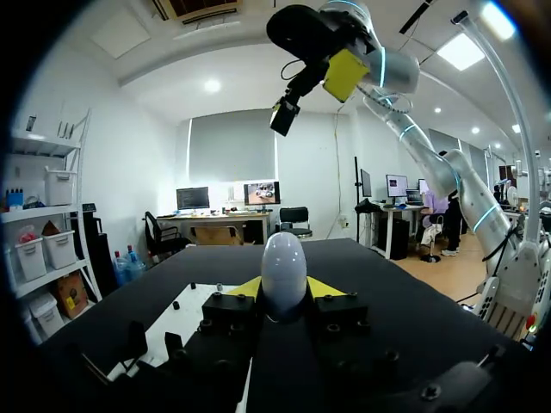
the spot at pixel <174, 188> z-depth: 2.8 m
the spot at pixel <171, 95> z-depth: 1.8 m
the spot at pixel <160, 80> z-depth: 1.4 m
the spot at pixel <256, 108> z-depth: 2.7 m
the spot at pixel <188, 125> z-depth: 2.7 m
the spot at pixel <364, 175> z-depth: 2.2 m
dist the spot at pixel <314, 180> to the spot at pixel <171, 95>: 2.6 m
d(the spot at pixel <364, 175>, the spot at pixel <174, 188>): 3.0 m
